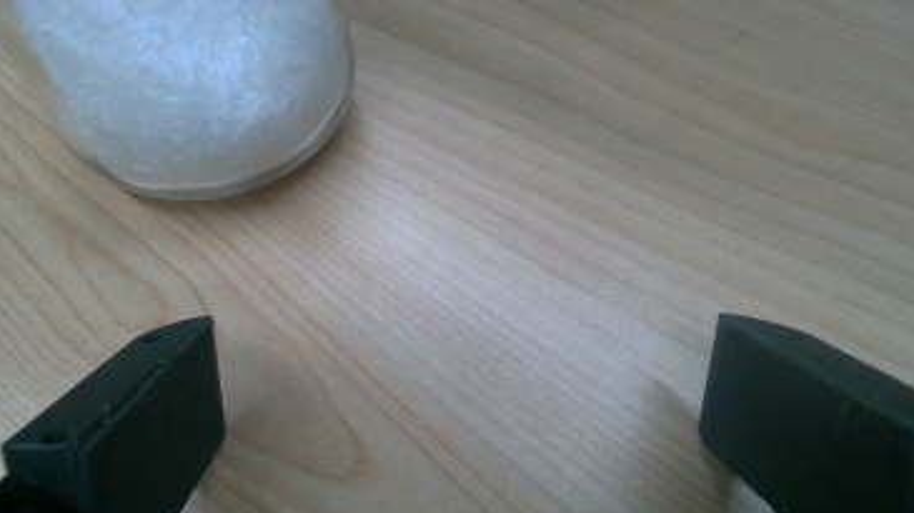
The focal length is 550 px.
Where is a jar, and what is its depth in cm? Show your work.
Pixel: (189, 91)
Endpoints: (38, 100), (346, 100)
Apparent size = 346 - 38 = 308 px
True size ≈ 7.3 cm
Distance = focal length * true size / apparent size = 550 * 7.3 / 308 = 13.0 cm
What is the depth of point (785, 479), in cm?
7.7
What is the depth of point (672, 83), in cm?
17.8
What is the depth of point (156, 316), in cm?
13.1
